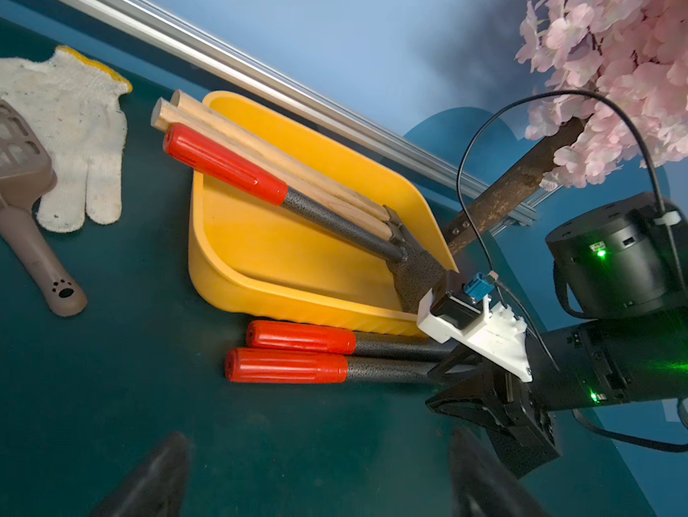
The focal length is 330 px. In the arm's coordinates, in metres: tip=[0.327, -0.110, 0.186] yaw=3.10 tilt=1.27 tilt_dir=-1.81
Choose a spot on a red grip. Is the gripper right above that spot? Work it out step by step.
Red grip: pixel (197, 151)
Where the gripper would land: (166, 509)
Offset right in the picture ≈ -0.059 m, after correcting for the viewing angle (in raw pixels, the point is right of the landing spot)
Offset up in the picture ≈ 0.197 m
Picture right, in the arm's axes = (cos(yaw), sin(yaw)) = (cos(3.10), sin(3.10)) = (-0.999, 0.042)
Picture up, in the arm's axes = (-sin(yaw), cos(yaw)) = (-0.042, -0.999)
Move = offset right · picture right + offset up · picture up = -0.059 · (-0.999, 0.042) + 0.197 · (-0.042, -0.999) = (0.051, -0.199) m
Goal = tip + move = (0.327, -0.110) + (0.051, -0.199) = (0.378, -0.309) m
Length of the move = √(0.051² + (-0.199)²) = 0.205 m
Lined up (within 0.02 m)? 0.205 ≥ 0.02, so no
